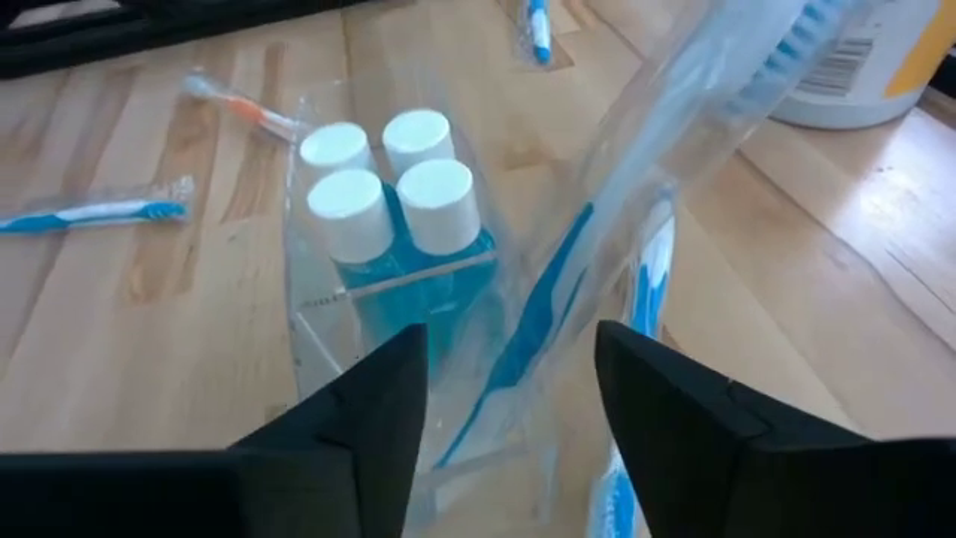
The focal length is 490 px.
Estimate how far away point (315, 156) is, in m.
0.16
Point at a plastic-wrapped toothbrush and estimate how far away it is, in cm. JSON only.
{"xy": [200, 84], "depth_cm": 39.3}
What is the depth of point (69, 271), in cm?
27.6
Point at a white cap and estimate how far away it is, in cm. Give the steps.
Pixel: (347, 196)
Opposite edges: (335, 172), (372, 259)
Apparent span = sqrt((372 - 335)^2 + (259 - 172)^2) = 95 px
Actual span: about 2.9 cm
Distance from the camera = focal length * actual span / apparent span = 490 * 2.9 / 95 = 15.0 cm
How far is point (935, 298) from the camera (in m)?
0.20
